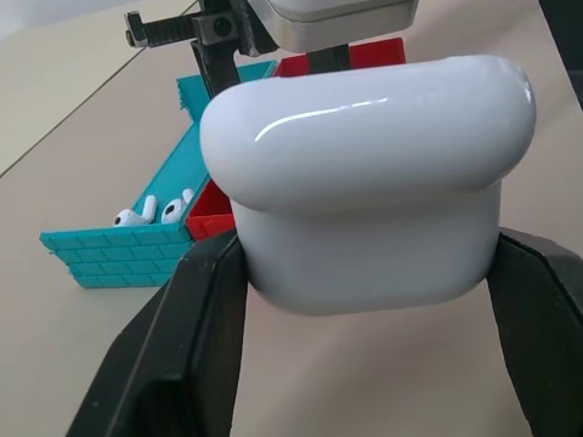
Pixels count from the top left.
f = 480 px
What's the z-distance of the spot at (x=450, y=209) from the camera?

I'd estimate 0.080 metres.

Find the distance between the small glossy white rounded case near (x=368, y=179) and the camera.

Somewhere near 0.070 metres.

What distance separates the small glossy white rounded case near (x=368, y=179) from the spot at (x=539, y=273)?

It comes to 0.032 metres.

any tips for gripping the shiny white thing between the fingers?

Hold it by its sides with a gentle, even squeeze, since the glossy surface could slip or scratch.

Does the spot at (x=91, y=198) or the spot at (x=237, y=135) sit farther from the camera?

The spot at (x=91, y=198) sits farther back.

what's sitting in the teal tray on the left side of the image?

white earbuds

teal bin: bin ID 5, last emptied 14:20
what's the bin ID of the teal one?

5

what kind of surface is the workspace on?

A plain, light beige tabletop.

